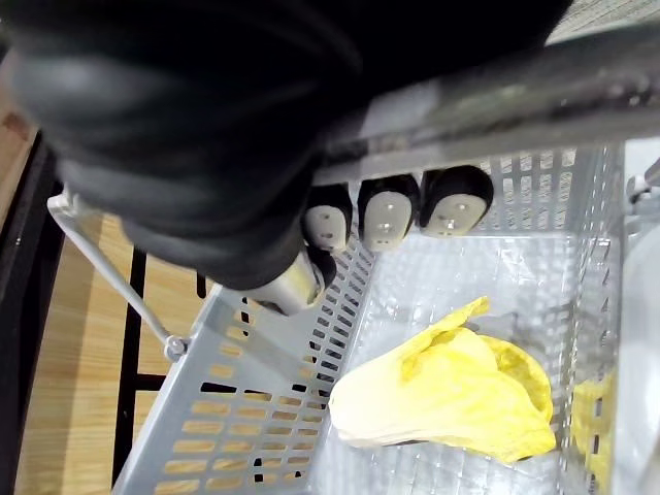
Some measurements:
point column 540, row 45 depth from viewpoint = 2.0 inches.
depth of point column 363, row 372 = 10.7 inches.
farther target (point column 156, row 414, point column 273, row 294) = Point column 156, row 414.
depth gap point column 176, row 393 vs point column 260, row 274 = 4.9 inches.
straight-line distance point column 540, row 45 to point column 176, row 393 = 9.3 inches.
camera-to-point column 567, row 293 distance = 11.0 inches.
